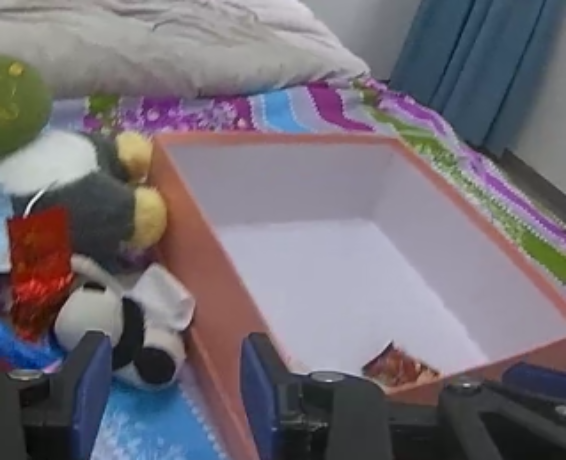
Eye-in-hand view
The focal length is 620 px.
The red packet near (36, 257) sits 460 mm from the camera.
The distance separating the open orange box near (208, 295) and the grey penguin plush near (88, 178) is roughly 150 mm.
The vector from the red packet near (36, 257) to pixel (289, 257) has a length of 298 mm.
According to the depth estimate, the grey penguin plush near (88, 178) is 521 mm from the camera.
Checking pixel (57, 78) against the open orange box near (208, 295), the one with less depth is the open orange box near (208, 295).
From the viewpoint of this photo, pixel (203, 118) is 835 mm away.
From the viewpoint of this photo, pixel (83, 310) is 456 mm away.
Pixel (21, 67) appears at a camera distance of 527 mm.
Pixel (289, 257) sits 682 mm from the camera.
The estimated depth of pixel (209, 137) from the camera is 619 mm.
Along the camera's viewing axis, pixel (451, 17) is 2531 mm out.
